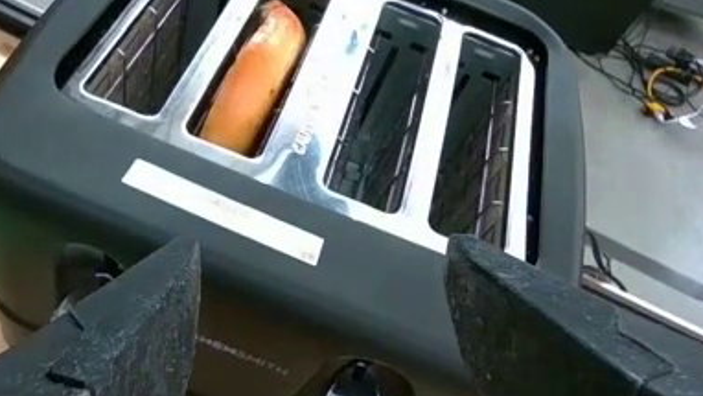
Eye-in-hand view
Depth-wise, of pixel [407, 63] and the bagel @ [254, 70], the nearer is the bagel @ [254, 70].
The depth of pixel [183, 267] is 9.0 centimeters.
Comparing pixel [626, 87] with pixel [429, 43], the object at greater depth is pixel [626, 87].
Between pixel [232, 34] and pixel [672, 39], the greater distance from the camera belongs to pixel [672, 39].
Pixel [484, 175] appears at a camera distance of 29.0 centimeters.
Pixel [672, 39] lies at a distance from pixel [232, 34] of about 284.5 centimeters.
